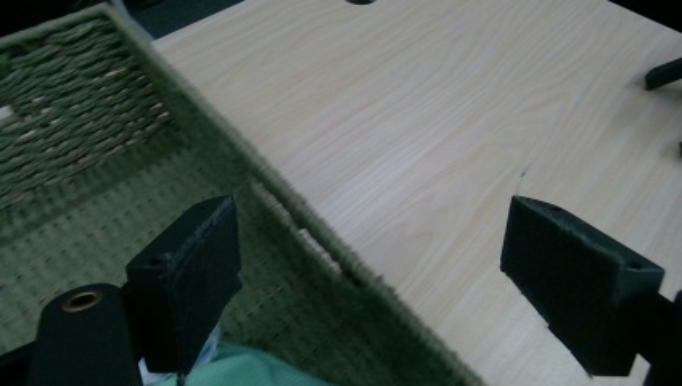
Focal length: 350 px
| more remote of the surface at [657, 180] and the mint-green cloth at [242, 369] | The surface at [657, 180] |
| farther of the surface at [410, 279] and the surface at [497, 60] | The surface at [497, 60] |
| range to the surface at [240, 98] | 349 mm |
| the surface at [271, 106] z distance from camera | 344 mm |
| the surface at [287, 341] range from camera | 232 mm |
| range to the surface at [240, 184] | 236 mm |
